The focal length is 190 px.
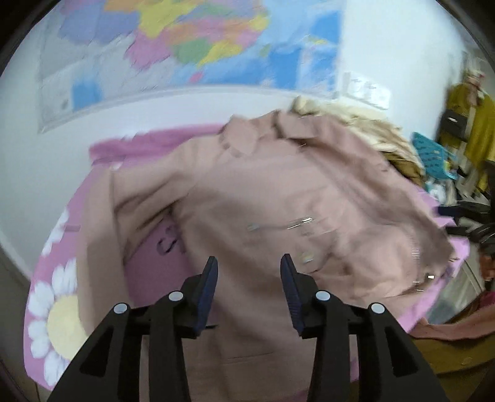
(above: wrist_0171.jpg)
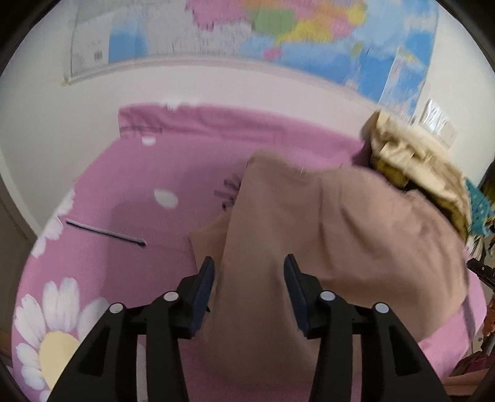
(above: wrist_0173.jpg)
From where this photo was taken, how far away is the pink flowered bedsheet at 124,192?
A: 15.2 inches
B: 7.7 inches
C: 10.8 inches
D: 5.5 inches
B
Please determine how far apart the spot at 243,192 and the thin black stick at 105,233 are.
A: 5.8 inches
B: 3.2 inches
A
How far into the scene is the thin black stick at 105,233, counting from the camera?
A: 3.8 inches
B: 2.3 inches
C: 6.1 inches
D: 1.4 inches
C
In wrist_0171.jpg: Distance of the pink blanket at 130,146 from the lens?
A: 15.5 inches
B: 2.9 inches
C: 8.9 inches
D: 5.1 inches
A
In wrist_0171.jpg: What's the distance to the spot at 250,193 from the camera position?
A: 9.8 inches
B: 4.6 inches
A
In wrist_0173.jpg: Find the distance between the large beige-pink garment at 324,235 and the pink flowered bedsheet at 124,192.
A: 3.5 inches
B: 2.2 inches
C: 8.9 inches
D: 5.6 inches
C
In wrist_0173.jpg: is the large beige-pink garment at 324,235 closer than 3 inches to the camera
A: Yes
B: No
B
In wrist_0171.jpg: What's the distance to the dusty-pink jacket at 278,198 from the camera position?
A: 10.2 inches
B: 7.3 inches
A
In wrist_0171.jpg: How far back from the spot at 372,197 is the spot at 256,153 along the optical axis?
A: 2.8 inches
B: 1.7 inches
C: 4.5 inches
A
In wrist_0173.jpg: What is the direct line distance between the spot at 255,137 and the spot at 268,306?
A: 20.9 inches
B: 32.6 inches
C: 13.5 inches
C
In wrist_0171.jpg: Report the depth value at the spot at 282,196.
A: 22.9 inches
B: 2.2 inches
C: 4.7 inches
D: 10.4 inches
D
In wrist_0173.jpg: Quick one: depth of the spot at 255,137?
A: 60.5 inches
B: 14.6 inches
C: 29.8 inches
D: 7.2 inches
B
